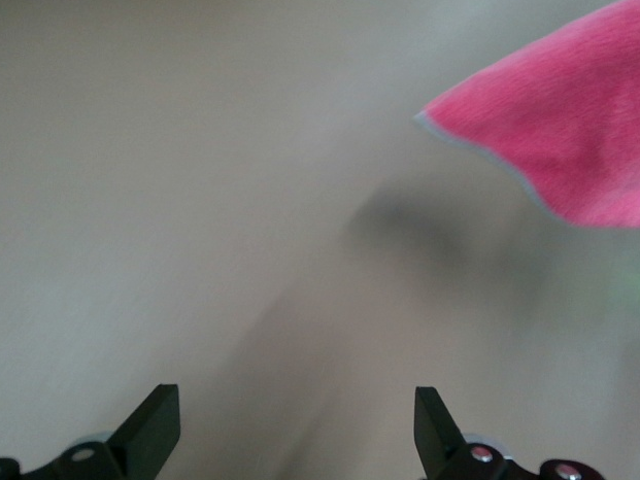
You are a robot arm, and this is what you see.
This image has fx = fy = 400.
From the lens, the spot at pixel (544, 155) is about 26 cm away.
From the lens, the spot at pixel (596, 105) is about 23 cm away.
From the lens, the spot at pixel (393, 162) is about 43 cm away.
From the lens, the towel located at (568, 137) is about 25 cm away.
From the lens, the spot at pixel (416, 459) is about 32 cm away.
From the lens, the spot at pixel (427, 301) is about 39 cm away.
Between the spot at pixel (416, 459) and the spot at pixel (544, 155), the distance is 25 cm.
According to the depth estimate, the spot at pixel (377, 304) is 36 cm from the camera.
